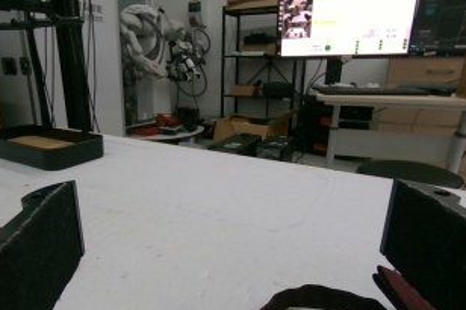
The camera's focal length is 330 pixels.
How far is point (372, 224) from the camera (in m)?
0.286
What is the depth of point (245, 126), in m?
2.659
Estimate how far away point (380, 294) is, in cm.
20.1
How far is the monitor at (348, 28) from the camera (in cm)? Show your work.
Physical span ~ 59.3 cm
Edges: (277, 28), (412, 28)
Apparent span = 412 - 277 = 135 px
Distance = focal length * physical span / apparent span = 330 * 59.3 / 135 = 145.0 cm
